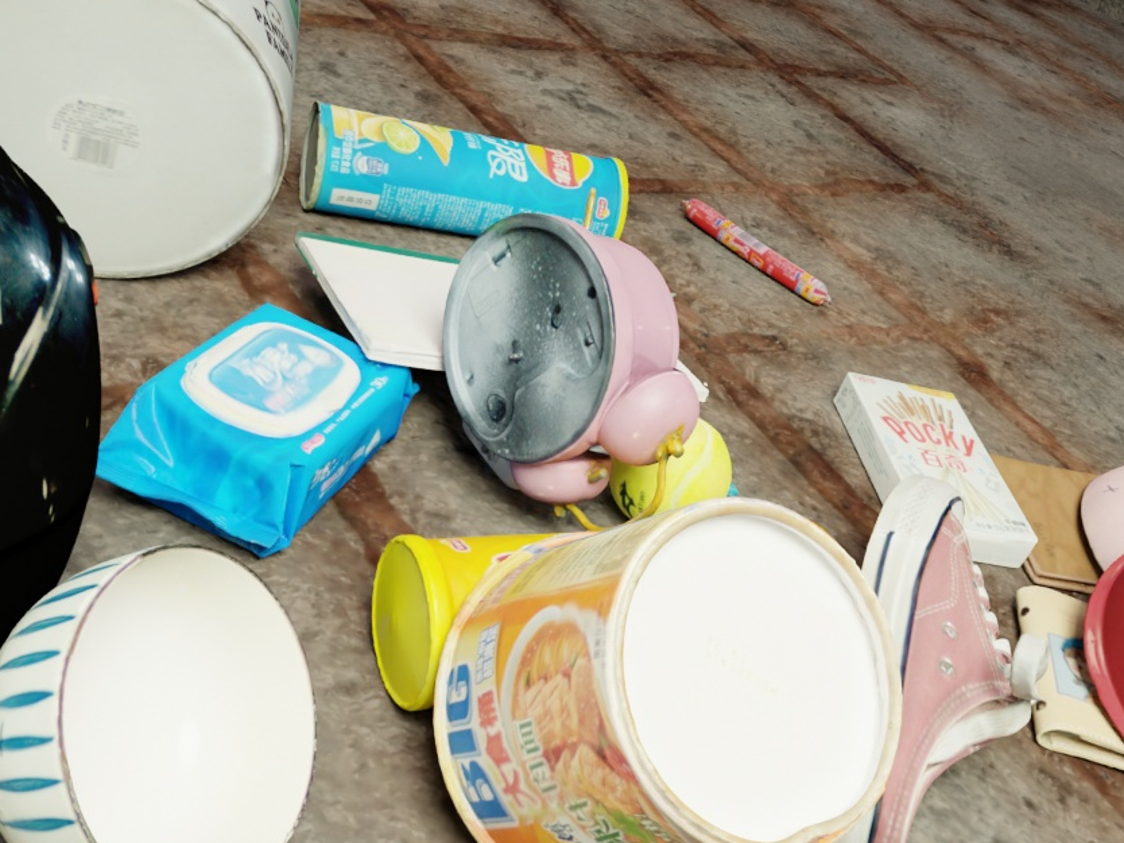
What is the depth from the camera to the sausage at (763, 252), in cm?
97.6
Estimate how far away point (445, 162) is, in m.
0.801
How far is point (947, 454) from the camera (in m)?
0.784
